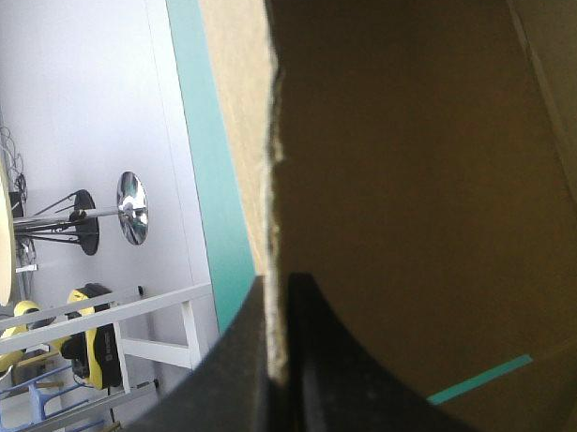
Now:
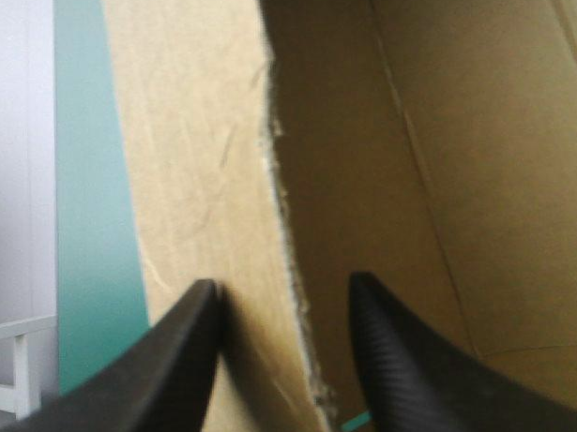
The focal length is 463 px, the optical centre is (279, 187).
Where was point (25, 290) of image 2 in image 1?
[184, 261]
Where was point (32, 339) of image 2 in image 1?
[195, 304]
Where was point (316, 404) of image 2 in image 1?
moved
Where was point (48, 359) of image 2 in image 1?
[211, 321]
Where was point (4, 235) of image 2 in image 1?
[161, 215]
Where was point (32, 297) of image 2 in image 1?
[191, 268]
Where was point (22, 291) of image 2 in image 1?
[182, 263]
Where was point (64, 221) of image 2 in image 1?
[204, 189]
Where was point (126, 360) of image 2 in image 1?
on the gripper
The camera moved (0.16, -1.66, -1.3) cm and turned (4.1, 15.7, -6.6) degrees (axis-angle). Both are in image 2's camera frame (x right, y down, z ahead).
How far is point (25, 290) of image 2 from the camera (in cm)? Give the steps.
In image 1: (184, 261)
Lens distortion: small
Corrected for the turn = (184, 261) rotated by (-4.1, -15.7, 6.6) degrees = (26, 285)
Shift in y = 285 - 290 = -5 px, too small to triangulate
Depth ≈ 172.0 cm
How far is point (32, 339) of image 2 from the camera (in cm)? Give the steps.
In image 1: (195, 304)
Lens distortion: small
Corrected for the turn = (195, 304) rotated by (-4.1, -15.7, 6.6) degrees = (33, 334)
Shift in y = 334 - 339 = -5 px, too small to triangulate
Depth ≈ 153.1 cm
